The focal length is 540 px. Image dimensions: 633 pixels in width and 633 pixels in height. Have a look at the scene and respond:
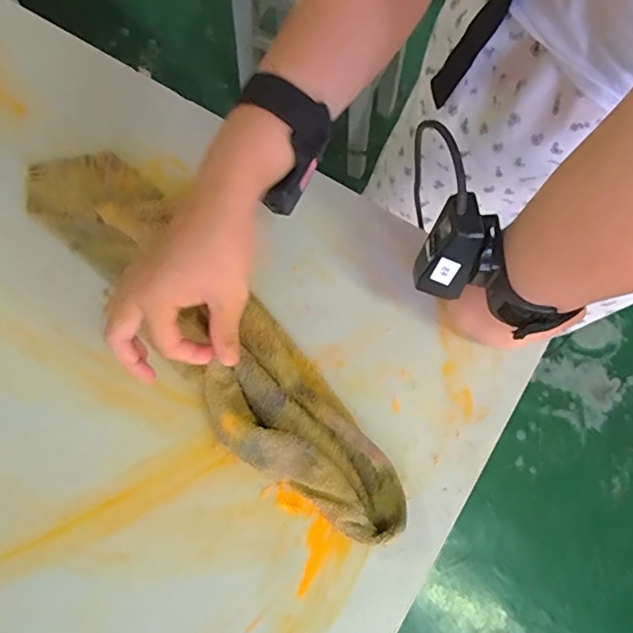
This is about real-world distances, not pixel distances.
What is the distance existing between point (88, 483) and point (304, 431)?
16.4 cm

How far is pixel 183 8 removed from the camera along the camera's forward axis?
152.6cm

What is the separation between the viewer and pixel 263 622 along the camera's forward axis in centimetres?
35.5

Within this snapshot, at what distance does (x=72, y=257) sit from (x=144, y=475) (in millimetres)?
192

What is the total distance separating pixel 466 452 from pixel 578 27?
312 mm

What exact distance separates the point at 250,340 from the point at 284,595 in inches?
7.12

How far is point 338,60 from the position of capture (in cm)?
34.1

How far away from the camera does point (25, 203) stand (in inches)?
18.28

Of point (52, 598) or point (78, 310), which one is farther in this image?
point (78, 310)

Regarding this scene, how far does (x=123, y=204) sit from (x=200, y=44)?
132.5 centimetres

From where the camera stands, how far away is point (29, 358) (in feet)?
1.41

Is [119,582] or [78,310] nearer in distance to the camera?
[119,582]

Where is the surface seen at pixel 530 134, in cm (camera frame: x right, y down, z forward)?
(19.0, -16.1, 48.1)

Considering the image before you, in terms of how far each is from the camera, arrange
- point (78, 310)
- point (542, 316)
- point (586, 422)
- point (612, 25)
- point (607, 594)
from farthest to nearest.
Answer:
point (586, 422) → point (607, 594) → point (78, 310) → point (612, 25) → point (542, 316)

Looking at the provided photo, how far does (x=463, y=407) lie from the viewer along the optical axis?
41.1 cm

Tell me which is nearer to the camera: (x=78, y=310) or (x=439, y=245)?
(x=439, y=245)

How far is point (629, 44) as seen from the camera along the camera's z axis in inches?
13.92

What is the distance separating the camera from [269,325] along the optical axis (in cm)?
42.1

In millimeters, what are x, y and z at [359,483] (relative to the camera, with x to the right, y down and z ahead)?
(30, 119, 378)

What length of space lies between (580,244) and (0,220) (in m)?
0.46

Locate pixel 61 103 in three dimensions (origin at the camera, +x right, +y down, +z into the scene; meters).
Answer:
(-0.246, -0.205, 0.528)

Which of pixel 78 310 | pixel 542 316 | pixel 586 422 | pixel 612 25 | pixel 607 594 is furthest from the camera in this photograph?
pixel 586 422

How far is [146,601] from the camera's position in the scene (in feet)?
1.18
